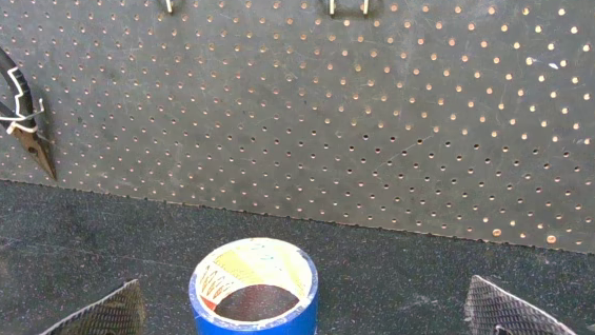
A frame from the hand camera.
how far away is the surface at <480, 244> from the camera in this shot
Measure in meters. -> Approx. 0.351 meters
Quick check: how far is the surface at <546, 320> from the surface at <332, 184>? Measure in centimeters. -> Approx. 30.0 centimeters
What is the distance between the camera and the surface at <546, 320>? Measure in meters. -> Approx. 0.069 meters
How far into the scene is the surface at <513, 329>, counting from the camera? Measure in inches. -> Approx. 3.0 inches
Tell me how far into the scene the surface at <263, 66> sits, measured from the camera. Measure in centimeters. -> Approx. 33.5 centimeters
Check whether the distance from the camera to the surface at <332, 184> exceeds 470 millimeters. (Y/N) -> N
